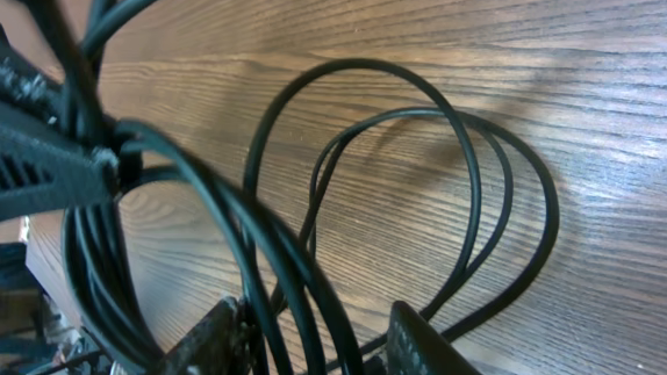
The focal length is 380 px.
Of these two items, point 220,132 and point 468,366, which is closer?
point 468,366

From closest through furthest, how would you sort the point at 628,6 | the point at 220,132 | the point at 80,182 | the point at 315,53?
the point at 80,182 < the point at 628,6 < the point at 315,53 < the point at 220,132

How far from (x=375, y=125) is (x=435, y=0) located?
8.3cm

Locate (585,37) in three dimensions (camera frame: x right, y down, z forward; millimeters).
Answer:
(120, -72, 180)

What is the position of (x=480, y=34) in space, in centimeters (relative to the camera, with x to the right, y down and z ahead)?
(8.2, -8.6, 21.0)

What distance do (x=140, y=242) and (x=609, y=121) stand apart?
475mm

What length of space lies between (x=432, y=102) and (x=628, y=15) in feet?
0.314

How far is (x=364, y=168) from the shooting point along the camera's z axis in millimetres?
257

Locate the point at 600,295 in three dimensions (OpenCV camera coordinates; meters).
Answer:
(0.123, 0.050, 0.177)

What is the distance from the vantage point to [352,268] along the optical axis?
263 millimetres

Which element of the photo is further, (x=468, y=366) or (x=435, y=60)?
(x=435, y=60)

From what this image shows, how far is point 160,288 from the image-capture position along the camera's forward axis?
428mm

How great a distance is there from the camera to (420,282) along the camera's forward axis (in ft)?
0.762

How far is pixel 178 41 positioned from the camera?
0.411 meters

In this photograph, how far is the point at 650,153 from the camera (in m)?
0.166

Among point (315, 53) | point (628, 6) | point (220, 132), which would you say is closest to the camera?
point (628, 6)

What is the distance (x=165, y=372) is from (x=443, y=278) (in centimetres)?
18.8

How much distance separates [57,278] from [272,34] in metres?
0.630

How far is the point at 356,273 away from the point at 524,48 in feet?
0.554

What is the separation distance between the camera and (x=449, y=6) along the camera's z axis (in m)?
0.221

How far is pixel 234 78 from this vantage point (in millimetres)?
347

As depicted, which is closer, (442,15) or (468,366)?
(468,366)

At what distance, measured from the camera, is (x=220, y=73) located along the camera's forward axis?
36.0 centimetres
